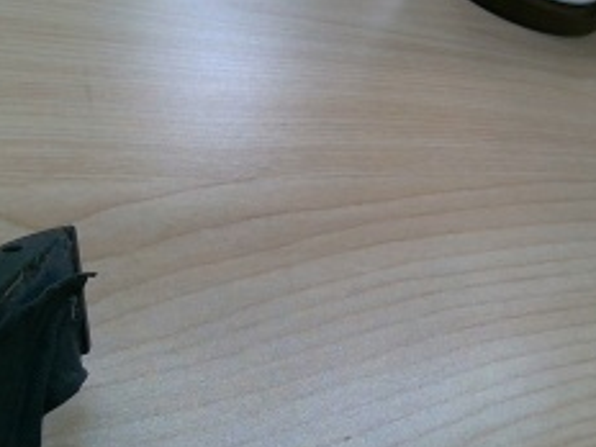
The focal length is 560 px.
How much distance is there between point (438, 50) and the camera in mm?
245

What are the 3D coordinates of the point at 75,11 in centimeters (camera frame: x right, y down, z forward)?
(-7.6, -7.2, 19.0)

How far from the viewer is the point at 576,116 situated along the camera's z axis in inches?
9.49

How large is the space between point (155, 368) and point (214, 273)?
29 millimetres

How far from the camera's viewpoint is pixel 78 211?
0.14 meters

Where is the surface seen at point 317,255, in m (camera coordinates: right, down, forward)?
(0.005, 0.009, 0.151)

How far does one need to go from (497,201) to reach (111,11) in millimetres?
148

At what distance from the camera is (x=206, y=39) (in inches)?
7.90

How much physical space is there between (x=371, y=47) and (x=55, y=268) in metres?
0.18

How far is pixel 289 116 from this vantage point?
185 mm

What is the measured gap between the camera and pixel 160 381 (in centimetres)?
11.6

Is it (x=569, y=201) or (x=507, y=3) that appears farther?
(x=507, y=3)

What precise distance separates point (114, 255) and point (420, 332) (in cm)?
7.9

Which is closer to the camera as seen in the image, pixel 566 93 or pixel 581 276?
pixel 581 276

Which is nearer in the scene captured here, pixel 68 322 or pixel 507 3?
pixel 68 322

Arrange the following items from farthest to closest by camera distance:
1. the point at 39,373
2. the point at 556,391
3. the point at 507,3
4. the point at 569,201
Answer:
the point at 507,3
the point at 569,201
the point at 556,391
the point at 39,373

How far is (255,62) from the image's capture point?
200 millimetres

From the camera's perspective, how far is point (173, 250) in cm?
13.9

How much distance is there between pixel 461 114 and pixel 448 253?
0.244 feet

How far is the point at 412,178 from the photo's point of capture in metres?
0.18

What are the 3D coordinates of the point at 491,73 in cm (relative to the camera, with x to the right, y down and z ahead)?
(8.4, -6.5, 24.5)

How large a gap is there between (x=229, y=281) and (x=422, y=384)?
0.05 m

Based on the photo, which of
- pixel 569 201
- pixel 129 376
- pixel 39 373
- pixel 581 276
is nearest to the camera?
pixel 39 373
